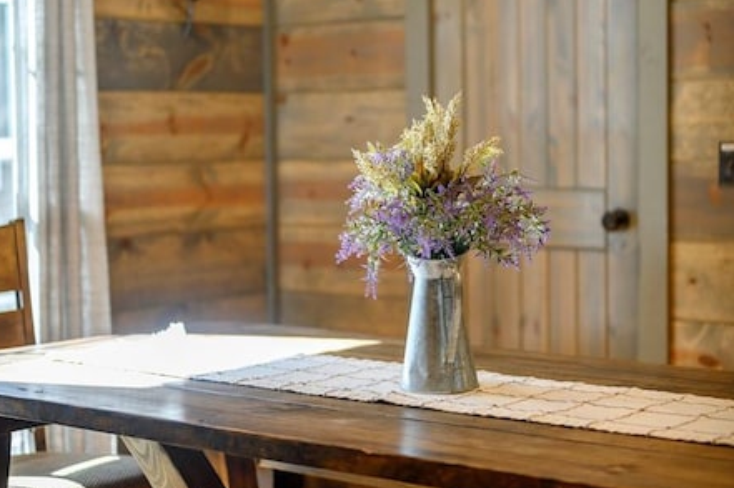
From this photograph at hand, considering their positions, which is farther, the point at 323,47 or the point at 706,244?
the point at 323,47

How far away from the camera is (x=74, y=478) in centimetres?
314

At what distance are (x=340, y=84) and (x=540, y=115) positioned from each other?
776mm

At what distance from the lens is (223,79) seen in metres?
4.80

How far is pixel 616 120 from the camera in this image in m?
4.15

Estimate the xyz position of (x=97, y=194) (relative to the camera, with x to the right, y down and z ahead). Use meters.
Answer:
(-0.77, -0.14, 4.24)

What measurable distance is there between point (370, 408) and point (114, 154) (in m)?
2.15

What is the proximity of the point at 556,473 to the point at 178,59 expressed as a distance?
286 cm

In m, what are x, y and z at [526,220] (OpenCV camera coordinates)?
(0.28, -0.04, 2.61)

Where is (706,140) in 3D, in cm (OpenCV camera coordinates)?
(92, -28, 399)

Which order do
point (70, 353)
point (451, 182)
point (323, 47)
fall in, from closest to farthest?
point (451, 182) → point (70, 353) → point (323, 47)

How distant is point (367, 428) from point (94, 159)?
2.10 metres

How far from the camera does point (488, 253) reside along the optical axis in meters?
2.59

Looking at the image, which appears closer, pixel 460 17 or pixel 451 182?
pixel 451 182

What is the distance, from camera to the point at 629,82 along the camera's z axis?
412 centimetres

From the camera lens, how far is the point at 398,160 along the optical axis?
2588 mm

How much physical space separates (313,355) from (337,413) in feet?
1.89

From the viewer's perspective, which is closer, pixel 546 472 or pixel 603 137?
pixel 546 472

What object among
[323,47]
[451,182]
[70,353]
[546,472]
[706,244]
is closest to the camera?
[546,472]

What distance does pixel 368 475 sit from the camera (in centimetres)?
223

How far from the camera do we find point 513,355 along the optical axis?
9.92 feet

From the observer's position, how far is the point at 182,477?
2622 millimetres

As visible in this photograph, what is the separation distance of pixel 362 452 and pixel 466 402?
14.9 inches
